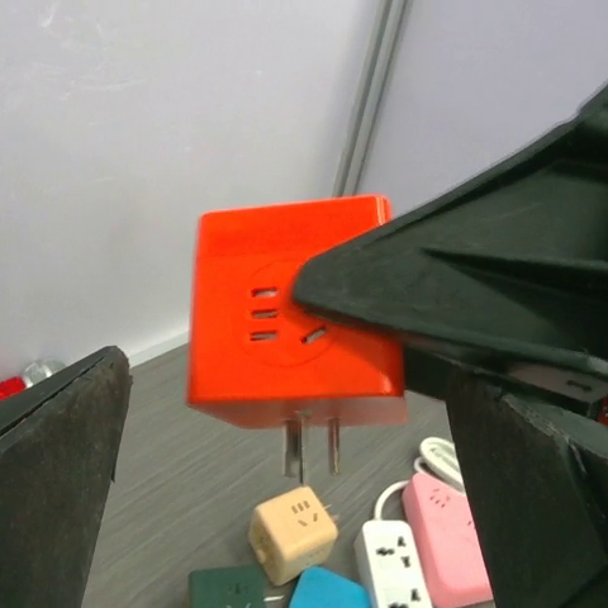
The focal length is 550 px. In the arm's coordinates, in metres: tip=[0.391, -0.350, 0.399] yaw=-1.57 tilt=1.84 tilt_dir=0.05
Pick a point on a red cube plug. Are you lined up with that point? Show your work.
Red cube plug: at (290, 318)
Spot straight below the gripper: (289, 372)
Error right in the image ≈ -0.003 m
Error up in the image ≈ 0.006 m
Image right, in the arm's axes = (cos(yaw), sin(yaw)) = (cos(-1.57), sin(-1.57)) = (0.001, -1.000)
Image up, in the arm's axes = (-sin(yaw), cos(yaw)) = (1.000, 0.001)
Move = error right × image right + error up × image up = -0.003 × (0.001, -1.000) + 0.006 × (1.000, 0.001) = (0.006, 0.003) m
New position = tip + move = (0.391, -0.350) + (0.006, 0.003) = (0.397, -0.347) m
Length of the move = √(0.006² + 0.003²) = 0.007 m
Lined up (within 0.02 m)? 0.007 < 0.02, so yes
